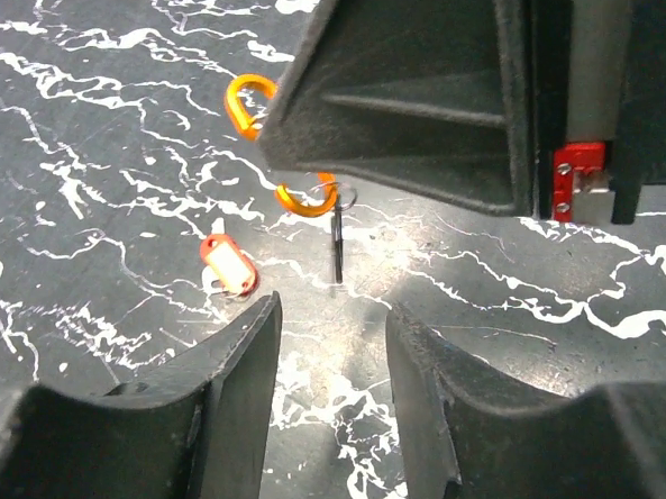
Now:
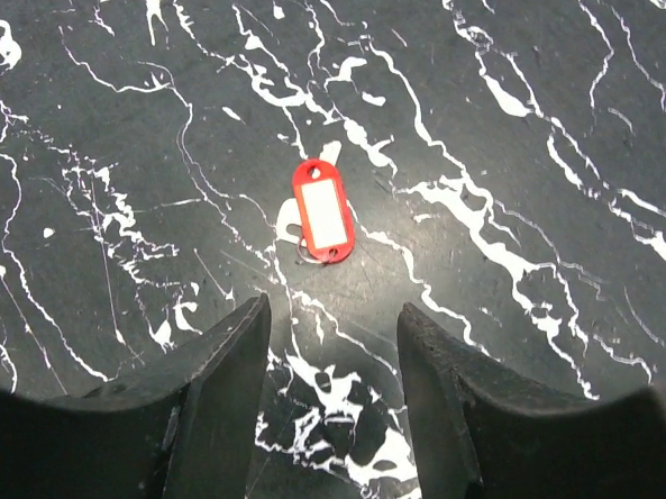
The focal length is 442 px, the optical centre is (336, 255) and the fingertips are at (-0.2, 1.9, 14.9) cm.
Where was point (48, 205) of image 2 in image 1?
[56, 349]
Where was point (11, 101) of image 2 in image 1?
[7, 297]
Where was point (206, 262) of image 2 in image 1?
[170, 332]
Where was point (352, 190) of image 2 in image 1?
[241, 242]
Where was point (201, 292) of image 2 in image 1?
[176, 352]
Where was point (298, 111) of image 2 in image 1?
[188, 212]
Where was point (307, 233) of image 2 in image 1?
[225, 282]
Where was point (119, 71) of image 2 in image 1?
[67, 245]
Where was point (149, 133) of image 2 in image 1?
[102, 272]
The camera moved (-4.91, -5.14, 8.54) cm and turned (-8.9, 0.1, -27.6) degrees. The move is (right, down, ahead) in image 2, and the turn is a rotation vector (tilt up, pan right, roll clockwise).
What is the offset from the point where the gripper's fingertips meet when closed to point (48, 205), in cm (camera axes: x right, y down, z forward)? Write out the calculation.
Same point in image 1: (56, 349)
Lens distortion: small
With the camera's turn undone = (56, 349) rotated by (8.9, -0.1, 27.6) degrees = (59, 142)
Disparity in y = 142 − 205 = -63 px
Pixels from centre = 142 − 255 = -113 px
Depth = (focal length × move down − pixels from centre × move ahead) ÷ disparity = (442 × (-5.14) − (-113) × 8.54) ÷ (-63) = (-2271.88 − (-965.02)) ÷ (-63) = -1306.86 ÷ (-63) = 20.7 cm
Right of the camera ≈ -13.7 cm
Down from the camera ≈ -2.4 cm
From the fingertips = (right, down, depth) − fingertips = (-13.7, -2.4, 20.7) − (-0.2, 1.9, 14.9) = (-13.5, -4.3, 5.8) cm
Would closing now pinch that exact spot? no
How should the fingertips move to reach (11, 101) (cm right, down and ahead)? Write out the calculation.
Same point in image 1: (7, 297)
Lens distortion: small
With the camera's turn undone = (7, 297) rotated by (8.9, -0.1, 27.6) degrees = (32, 69)
Disparity in y = 69 − 101 = -32 px
Pixels from centre = 69 − 255 = -186 px
Depth = (focal length × move down − pixels from centre × move ahead) ÷ disparity = (442 × (-5.14) − (-186) × 8.54) ÷ (-32) = (-2271.88 − (-1588.44)) ÷ (-32) = -683.44 ÷ (-32) = 21.4 cm
Right of the camera ≈ -15.9 cm
Down from the camera ≈ -7.6 cm
From the fingertips = (right, down, depth) − fingertips = (-15.9, -7.6, 21.4) − (-0.2, 1.9, 14.9) = (-15.7, -9.5, 6.5) cm
Would closing now pinch that exact spot? no
